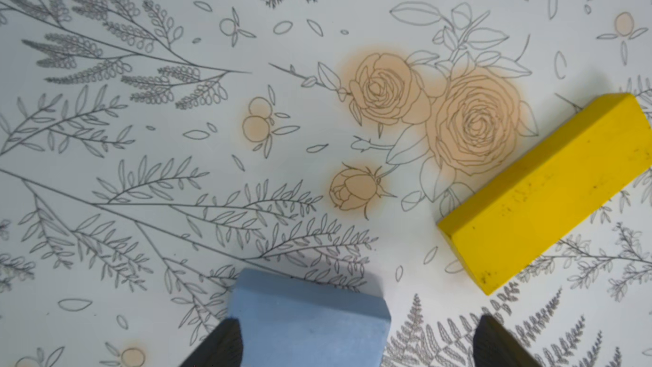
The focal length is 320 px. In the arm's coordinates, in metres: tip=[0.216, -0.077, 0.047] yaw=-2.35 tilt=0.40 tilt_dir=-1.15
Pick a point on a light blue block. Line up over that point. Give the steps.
Light blue block: pixel (312, 331)
Where the gripper would land: (339, 273)
Gap right in the image ≈ -0.012 m
Gap up in the image ≈ -0.013 m
Image right, in the arm's axes = (cos(yaw), sin(yaw)) = (cos(-2.35), sin(-2.35)) = (-0.703, -0.711)
Image up, in the arm's axes = (-sin(yaw), cos(yaw)) = (0.711, -0.703)
Move = gap right · image right + gap up · image up = -0.012 · (-0.703, -0.711) + (-0.013) · (0.711, -0.703) = (-0.001, 0.018) m
Goal = tip + move = (0.216, -0.077) + (-0.001, 0.018) = (0.215, -0.059) m
Length of the move = √((-0.001)² + 0.018²) = 0.018 m
Lined up to begin with (within 0.02 m)? 0.018 < 0.02, so yes
